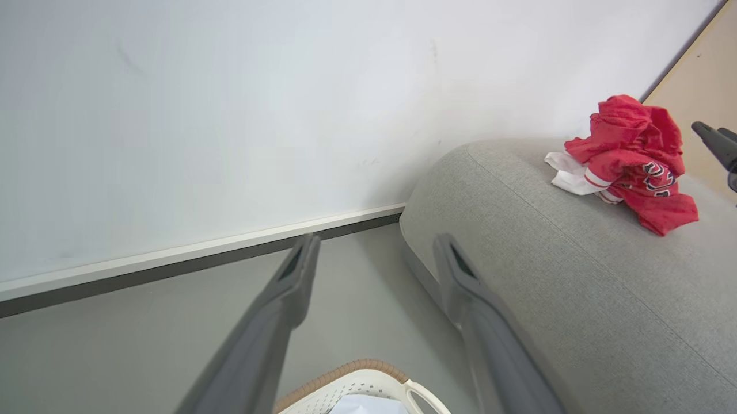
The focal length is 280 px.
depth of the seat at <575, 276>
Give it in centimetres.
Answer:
around 36.7 cm
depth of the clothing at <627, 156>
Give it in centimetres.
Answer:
around 36.7 cm
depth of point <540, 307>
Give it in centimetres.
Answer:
around 39.4 cm
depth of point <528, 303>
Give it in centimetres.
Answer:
around 40.7 cm
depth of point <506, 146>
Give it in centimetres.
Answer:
around 51.6 cm
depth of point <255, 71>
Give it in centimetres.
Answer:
around 35.7 cm
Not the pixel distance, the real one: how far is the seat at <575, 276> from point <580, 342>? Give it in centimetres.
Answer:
around 8.7 cm
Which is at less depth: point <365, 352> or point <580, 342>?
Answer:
point <580, 342>
